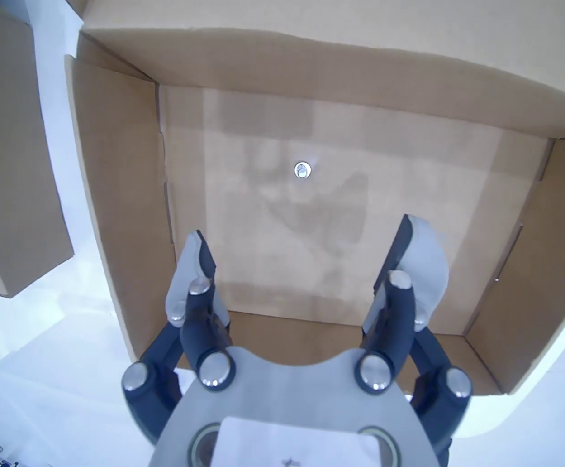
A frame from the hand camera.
Q1. The surface at (484, 397) — depth?
A1. 27 centimeters

Q2. camera-to-surface at (137, 88) minus camera-to-surface at (202, 47)?
A2. 3 centimeters

Q3. Is it the case that the surface at (453, 135) is closer to the camera than the surface at (245, 14)?
A3. No

